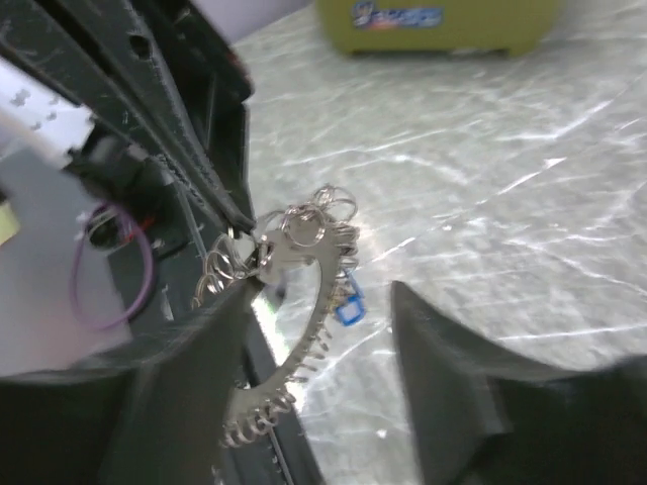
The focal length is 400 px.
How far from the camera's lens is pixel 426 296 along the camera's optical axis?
17.87 inches

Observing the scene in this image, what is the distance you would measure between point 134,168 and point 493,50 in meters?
0.538

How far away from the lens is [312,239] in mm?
198

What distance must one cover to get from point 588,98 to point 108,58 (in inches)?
23.05

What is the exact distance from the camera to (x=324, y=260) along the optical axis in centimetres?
20.7

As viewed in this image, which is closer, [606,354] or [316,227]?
[316,227]

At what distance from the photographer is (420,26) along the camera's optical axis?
551 millimetres

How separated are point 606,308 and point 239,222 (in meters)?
0.417

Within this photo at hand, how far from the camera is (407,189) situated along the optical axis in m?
0.519

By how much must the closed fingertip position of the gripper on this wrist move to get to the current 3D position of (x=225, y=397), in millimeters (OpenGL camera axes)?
(-26, -28, 32)

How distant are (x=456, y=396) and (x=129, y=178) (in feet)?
1.701

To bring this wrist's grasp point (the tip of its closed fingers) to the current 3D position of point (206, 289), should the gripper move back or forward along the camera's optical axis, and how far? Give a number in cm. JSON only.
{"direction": "forward", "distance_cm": 3.1}

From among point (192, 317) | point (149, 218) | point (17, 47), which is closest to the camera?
point (192, 317)

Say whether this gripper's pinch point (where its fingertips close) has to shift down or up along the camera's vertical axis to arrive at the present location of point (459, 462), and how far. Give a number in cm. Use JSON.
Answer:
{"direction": "down", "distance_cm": 2.1}

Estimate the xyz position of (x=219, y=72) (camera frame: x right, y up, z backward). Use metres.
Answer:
(-0.055, 0.083, -0.194)

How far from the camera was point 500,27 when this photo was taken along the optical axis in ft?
1.740

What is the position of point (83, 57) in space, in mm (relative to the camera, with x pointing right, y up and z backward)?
(-94, 70, -150)

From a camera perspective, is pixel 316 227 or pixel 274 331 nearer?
pixel 316 227

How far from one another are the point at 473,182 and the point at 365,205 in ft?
0.461

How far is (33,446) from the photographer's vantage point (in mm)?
48

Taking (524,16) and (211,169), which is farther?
(524,16)

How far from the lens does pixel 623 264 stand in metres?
0.428

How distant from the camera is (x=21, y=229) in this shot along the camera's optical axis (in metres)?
0.611

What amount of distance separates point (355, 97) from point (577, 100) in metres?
0.306

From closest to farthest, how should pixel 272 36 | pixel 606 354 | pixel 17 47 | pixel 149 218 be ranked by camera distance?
pixel 17 47
pixel 606 354
pixel 149 218
pixel 272 36

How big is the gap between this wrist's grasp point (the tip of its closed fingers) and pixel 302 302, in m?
0.335

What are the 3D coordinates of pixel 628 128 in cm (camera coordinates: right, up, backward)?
(37.7, 14.1, -49.7)
